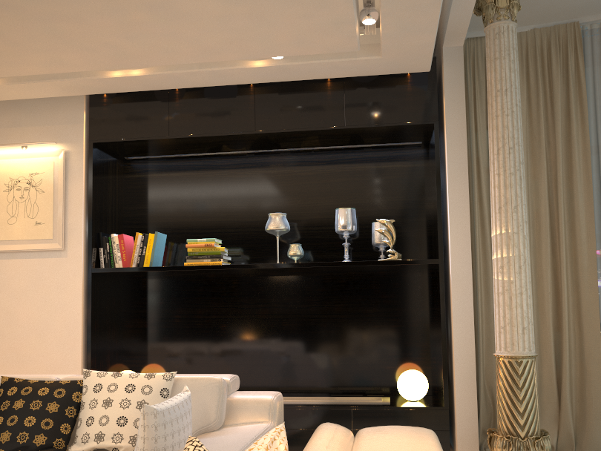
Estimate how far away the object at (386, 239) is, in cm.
451.0
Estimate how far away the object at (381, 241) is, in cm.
475.9
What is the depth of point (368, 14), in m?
3.603
